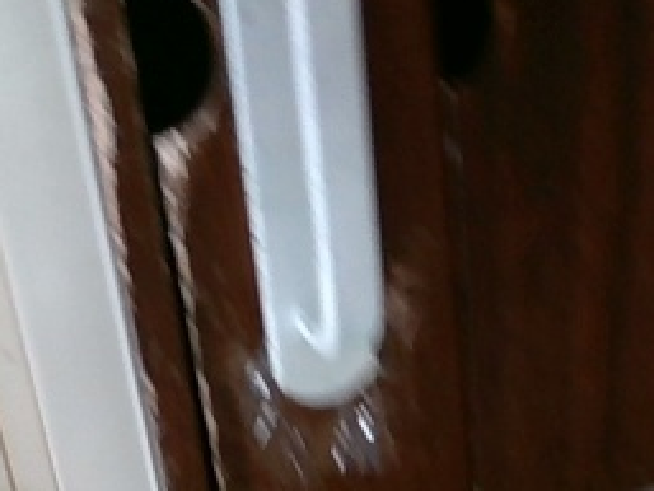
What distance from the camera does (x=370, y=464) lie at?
0.309 metres

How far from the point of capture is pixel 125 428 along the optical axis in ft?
0.943

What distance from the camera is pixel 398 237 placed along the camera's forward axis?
0.287 meters

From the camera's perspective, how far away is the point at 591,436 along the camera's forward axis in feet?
1.106

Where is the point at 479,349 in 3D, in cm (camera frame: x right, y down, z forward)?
(4.7, 3.3, 30.9)

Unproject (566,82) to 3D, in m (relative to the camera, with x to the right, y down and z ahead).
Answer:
(0.069, -0.047, 0.290)

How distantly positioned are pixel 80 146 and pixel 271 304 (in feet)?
0.218

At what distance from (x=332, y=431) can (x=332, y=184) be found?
0.086 meters

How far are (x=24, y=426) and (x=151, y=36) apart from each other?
4.55 inches

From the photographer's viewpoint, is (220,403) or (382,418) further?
(382,418)

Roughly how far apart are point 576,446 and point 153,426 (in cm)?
14.6

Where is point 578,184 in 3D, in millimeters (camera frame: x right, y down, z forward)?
(76, -18, 303)

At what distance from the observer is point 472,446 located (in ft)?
1.052

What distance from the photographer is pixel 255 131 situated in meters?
0.251

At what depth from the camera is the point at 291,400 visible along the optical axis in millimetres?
291

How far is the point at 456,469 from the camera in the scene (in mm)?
321

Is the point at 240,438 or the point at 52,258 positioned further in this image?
the point at 240,438

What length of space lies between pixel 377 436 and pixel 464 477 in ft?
0.126

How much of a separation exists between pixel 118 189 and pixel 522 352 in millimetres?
140

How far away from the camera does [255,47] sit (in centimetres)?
24.2
